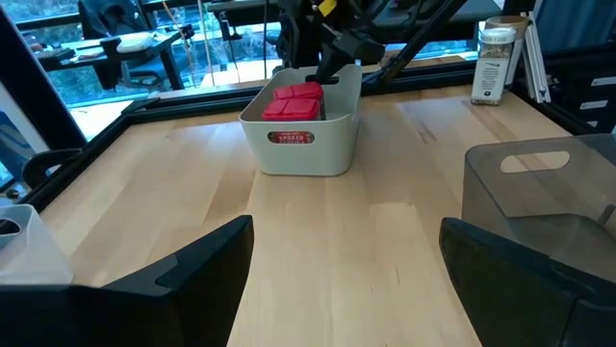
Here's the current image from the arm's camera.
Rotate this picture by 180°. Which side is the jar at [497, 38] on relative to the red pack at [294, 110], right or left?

left

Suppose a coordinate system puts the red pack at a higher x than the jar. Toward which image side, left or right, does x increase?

left

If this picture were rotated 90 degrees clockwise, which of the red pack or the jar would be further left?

the red pack

